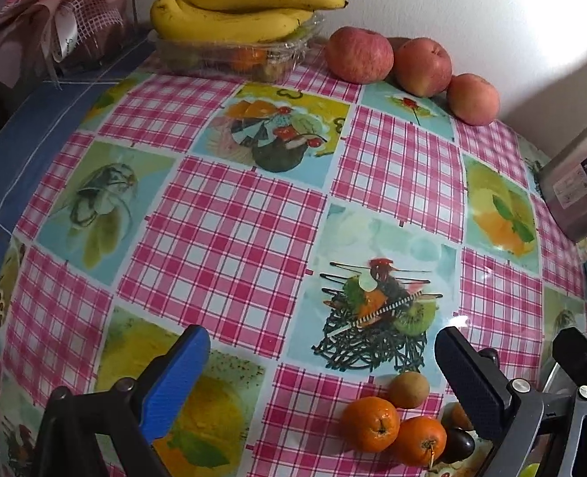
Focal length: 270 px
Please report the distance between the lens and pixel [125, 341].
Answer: 14.9 cm
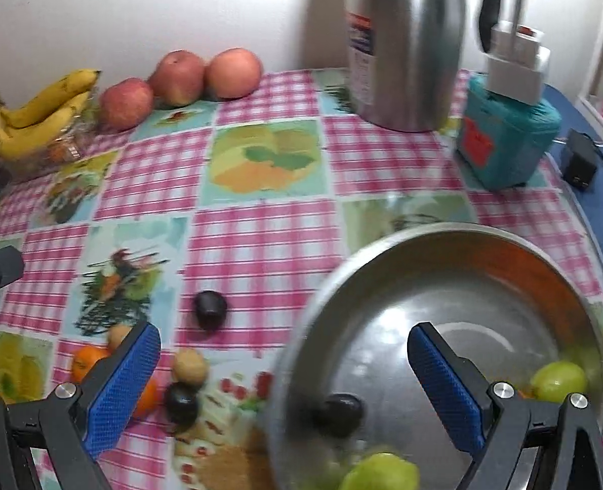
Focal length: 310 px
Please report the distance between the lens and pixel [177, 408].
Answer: 15.7 cm
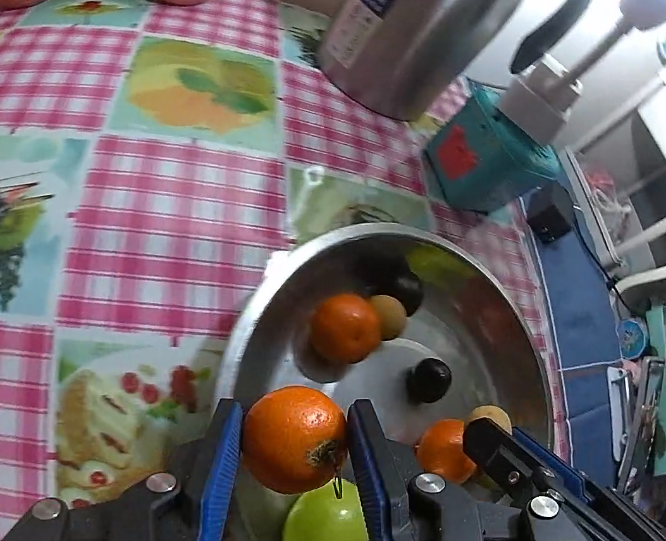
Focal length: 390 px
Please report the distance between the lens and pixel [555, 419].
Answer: 28.6 cm
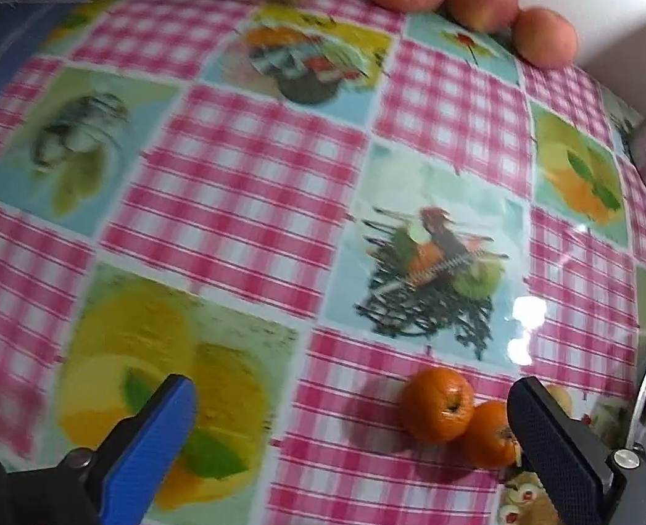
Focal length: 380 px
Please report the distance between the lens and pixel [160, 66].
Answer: 22.4 cm
